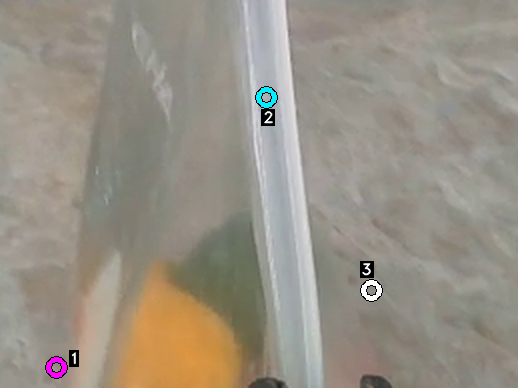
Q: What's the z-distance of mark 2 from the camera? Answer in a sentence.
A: I'd say 111mm.
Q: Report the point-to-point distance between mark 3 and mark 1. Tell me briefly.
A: approx 177mm
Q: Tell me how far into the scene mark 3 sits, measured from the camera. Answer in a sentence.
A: The camera is 456mm from mark 3.
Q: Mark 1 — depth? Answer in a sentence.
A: It's about 426mm away.
